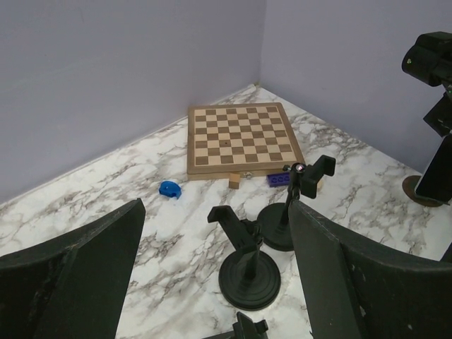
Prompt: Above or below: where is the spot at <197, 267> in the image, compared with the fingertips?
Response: below

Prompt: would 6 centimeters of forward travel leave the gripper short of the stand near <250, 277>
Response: yes

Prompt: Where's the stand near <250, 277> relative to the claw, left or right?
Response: right

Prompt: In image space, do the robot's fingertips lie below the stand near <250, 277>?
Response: no

